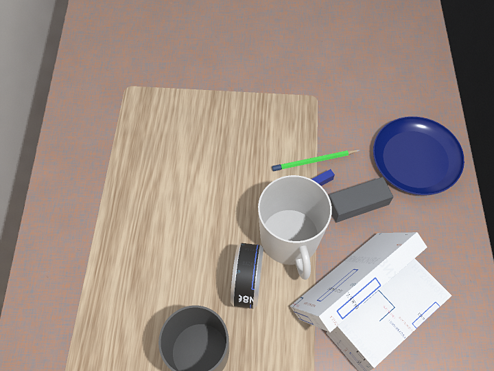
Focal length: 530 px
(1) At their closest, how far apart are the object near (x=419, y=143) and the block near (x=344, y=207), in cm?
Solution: 0.8 cm
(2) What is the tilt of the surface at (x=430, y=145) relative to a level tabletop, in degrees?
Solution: 0 deg
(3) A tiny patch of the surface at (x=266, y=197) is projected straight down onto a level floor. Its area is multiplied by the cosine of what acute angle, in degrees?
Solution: 87 deg
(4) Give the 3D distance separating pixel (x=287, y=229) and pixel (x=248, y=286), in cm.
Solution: 14.2 cm
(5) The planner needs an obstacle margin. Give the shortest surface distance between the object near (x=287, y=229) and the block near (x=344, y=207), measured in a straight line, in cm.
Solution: 2.8 cm
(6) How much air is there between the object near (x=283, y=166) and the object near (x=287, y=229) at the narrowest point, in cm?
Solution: 6.6 cm
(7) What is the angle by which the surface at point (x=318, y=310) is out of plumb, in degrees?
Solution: 26 deg
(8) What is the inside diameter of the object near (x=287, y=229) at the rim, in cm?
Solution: 9.2 cm
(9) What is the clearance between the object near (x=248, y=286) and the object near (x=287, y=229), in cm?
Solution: 0.8 cm
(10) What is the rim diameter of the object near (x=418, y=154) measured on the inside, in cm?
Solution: 13.7 cm
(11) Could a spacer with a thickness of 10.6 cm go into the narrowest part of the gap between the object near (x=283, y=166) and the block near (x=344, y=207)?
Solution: no
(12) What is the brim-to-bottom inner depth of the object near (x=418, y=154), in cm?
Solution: 1.5 cm
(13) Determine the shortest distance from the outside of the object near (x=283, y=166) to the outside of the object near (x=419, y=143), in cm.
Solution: 2.1 cm
